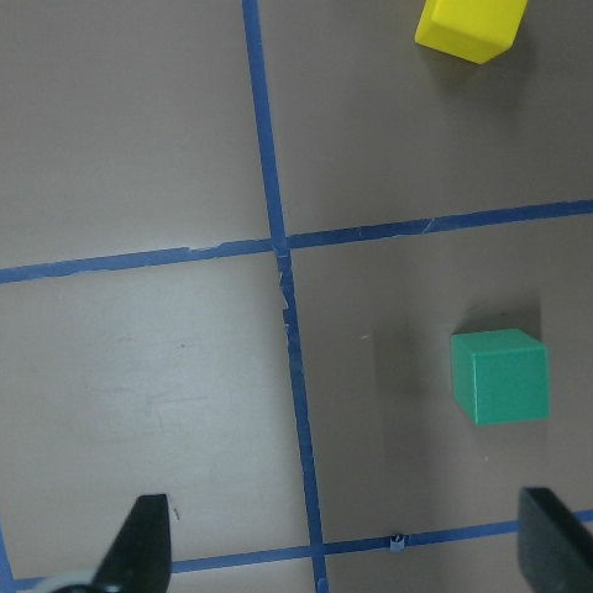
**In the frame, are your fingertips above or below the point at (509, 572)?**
above

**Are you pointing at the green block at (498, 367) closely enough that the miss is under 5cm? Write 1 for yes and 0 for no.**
0

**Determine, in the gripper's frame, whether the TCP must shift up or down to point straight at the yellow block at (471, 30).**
up

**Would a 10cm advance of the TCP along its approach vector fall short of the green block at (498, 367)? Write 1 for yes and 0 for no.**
1

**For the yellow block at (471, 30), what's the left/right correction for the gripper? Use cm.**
right by 9

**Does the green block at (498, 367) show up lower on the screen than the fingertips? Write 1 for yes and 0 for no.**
0

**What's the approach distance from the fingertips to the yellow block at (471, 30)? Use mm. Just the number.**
191

